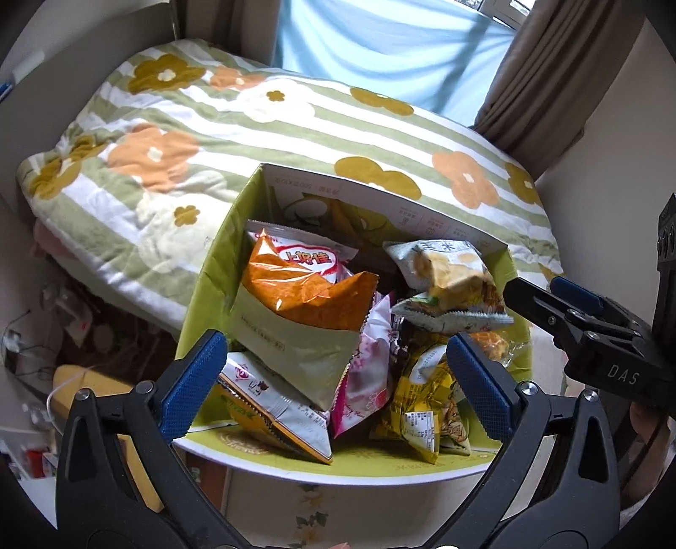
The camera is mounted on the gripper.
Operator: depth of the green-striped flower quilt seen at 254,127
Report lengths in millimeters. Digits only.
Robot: 683
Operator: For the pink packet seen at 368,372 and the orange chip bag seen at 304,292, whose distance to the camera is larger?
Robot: pink packet
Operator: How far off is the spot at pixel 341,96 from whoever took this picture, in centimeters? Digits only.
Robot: 84.7
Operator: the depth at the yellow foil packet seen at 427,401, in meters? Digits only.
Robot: 0.187
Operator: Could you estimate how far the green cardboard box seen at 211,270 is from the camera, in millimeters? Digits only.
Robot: 177
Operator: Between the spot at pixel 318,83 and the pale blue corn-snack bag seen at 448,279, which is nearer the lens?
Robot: pale blue corn-snack bag seen at 448,279
